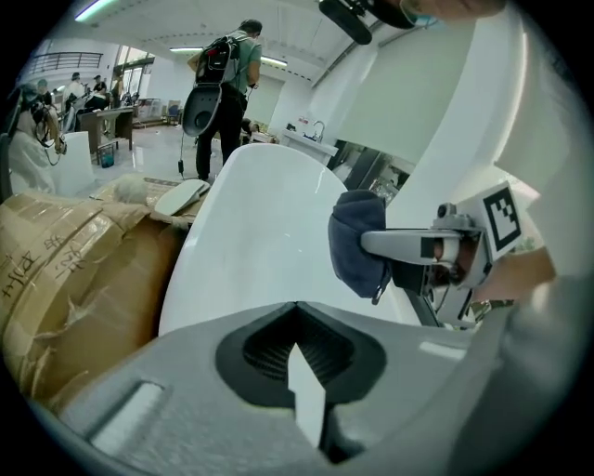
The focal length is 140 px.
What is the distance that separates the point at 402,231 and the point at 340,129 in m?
2.054

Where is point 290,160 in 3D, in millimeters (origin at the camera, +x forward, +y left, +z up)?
(912, 44, 533)

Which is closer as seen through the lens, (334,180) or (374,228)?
(374,228)

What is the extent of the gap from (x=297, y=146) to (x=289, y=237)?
80.2cm

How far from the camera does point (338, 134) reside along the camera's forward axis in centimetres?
156.1

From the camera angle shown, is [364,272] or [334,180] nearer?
[364,272]

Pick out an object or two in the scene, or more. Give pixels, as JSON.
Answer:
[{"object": "backpack", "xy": [214, 63]}]

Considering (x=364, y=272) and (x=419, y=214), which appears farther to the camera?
(x=419, y=214)

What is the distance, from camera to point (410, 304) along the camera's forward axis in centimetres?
54.1

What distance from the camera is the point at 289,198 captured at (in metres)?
0.987

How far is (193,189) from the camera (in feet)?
1.494

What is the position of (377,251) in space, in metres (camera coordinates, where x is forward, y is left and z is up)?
(0.128, -0.081, -0.015)

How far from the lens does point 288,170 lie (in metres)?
0.929

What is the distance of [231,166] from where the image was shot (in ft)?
1.680

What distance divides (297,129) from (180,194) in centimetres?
287.2

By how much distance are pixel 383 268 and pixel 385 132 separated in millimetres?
1202

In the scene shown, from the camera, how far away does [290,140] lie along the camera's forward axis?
1065 mm

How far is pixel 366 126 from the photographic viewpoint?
103.5 cm
